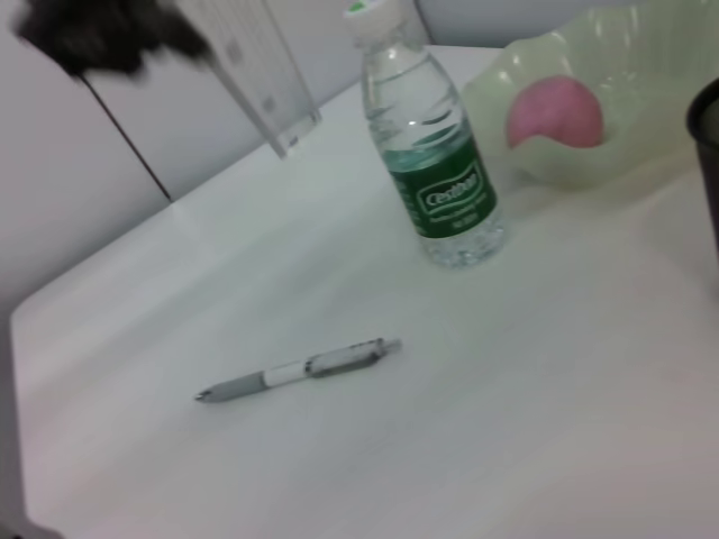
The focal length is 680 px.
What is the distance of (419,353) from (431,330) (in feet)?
0.063

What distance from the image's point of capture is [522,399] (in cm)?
35.0

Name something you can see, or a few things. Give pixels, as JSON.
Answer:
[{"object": "clear ruler", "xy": [252, 70]}]

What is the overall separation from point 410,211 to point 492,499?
0.199m

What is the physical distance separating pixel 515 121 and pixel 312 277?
0.637ft

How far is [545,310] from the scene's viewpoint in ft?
1.294

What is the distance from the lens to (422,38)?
35.76 inches

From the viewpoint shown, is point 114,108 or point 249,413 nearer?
point 249,413

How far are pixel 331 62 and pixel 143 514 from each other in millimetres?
625

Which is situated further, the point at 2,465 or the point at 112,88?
the point at 112,88

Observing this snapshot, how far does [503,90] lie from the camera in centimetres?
57.3

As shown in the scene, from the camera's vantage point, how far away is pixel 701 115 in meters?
0.299

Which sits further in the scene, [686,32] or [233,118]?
[233,118]

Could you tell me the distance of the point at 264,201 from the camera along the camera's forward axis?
70.9 cm

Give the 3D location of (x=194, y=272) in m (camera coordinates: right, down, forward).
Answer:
(-0.163, 0.001, 0.646)

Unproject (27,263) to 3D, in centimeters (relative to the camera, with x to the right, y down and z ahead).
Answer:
(-38.8, -0.9, 78.5)

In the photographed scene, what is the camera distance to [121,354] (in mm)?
579

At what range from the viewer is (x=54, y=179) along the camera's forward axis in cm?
77.5
